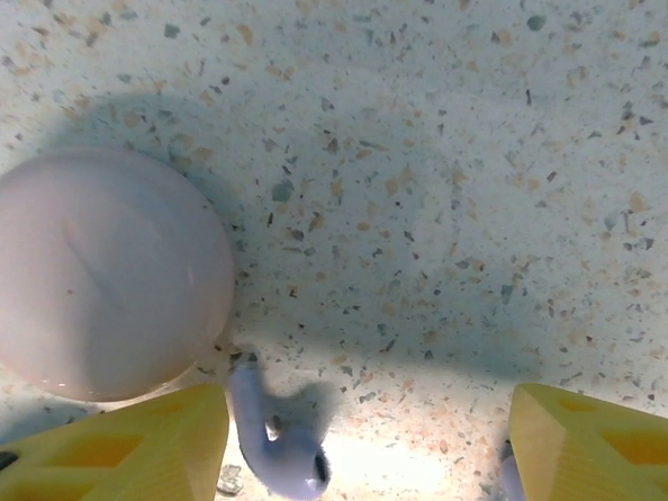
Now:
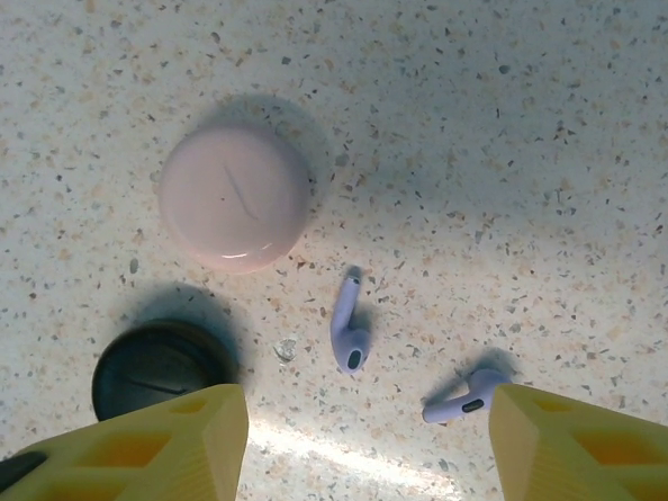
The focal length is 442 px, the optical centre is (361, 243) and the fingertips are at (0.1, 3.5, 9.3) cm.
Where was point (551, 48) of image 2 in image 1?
out of view
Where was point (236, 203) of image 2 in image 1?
[89, 288]
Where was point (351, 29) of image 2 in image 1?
out of view
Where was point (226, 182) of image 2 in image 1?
[71, 258]
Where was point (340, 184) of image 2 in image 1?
[283, 229]
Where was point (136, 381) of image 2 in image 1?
out of view
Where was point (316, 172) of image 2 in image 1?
[243, 214]
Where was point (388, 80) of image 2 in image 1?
[347, 54]
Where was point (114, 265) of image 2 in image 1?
out of view
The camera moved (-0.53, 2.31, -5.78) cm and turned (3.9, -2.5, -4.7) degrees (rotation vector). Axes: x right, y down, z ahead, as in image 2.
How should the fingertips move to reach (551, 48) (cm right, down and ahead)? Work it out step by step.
Same point in image 1: out of view, so can't triangulate
Depth ≈ 14.7 cm
Right of the camera = (x − centre x) × depth ÷ focal length = (551 − 361) × 14.7 ÷ 442 = 6.3 cm
Down from the camera = (y − centre y) × depth ÷ focal length = (48 − 243) × 14.7 ÷ 442 = -6.5 cm
From the fingertips = (right, down, depth) − fingertips = (6.3, -6.5, 14.7) − (0.1, 3.5, 9.3) = (6.2, -10.0, 5.4) cm
If I closed now, would that point be between the fingertips? no
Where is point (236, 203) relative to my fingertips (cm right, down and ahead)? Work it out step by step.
Same point in image 1: (89, 288)
Lens distortion: small
Without the rotation = (89, 288) rotated by (-3.9, 2.5, 4.7) degrees = (109, 296)
Shift in x = 109 − 236 = -127 px
Pixels from centre = 109 − 361 = -252 px
Depth = (focal length × move right − pixels from centre × move ahead) ÷ shift = (442 × (-0.53) − (-252) × (-5.78)) ÷ (-127) = (-234.26 − 1456.56) ÷ (-127) = -1690.82 ÷ (-127) = 13.3 cm
Right of the camera = (x − centre x) × depth ÷ focal length = (236 − 361) × 13.3 ÷ 442 = -3.8 cm
Down from the camera = (y − centre y) × depth ÷ focal length = (203 − 243) × 13.3 ÷ 442 = -1.2 cm
From the fingertips = (right, down, depth) − fingertips = (-3.8, -1.2, 13.3) − (0.1, 3.5, 9.3) = (-3.9, -4.7, 4.0) cm
If I closed now, would that point be between the fingertips? no
